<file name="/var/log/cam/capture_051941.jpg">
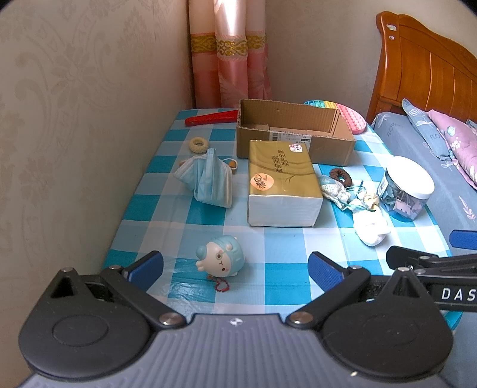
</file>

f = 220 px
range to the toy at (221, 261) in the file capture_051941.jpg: 228 mm
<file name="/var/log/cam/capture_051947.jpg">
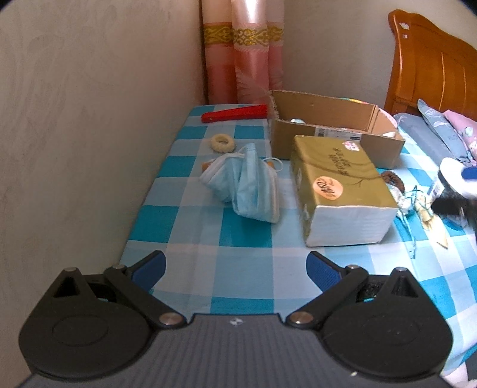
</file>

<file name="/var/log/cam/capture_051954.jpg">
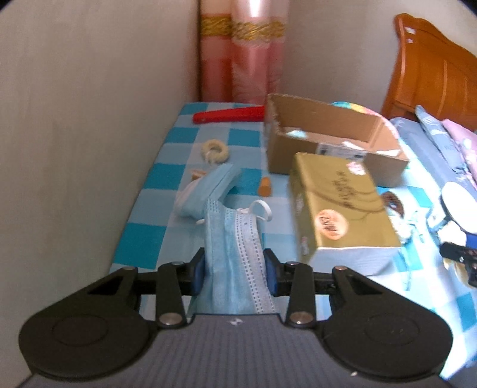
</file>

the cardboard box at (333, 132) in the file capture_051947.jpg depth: 287 mm
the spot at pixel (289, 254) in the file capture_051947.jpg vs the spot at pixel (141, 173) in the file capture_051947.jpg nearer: the spot at pixel (289, 254) in the file capture_051947.jpg
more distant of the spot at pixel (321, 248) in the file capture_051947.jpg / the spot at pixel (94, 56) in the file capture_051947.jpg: the spot at pixel (321, 248) in the file capture_051947.jpg
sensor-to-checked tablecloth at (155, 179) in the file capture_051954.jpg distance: 298 mm
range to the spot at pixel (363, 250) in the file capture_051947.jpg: 213 mm
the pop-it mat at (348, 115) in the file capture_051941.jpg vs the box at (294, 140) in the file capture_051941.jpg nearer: the box
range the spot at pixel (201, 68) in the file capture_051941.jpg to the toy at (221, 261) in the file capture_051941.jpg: 642 mm
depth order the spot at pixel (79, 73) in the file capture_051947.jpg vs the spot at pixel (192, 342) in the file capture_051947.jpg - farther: the spot at pixel (79, 73) in the file capture_051947.jpg
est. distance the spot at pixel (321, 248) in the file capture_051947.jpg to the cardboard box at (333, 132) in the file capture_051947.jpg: 173 mm
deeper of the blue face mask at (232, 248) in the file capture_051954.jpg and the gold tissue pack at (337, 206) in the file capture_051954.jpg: the gold tissue pack
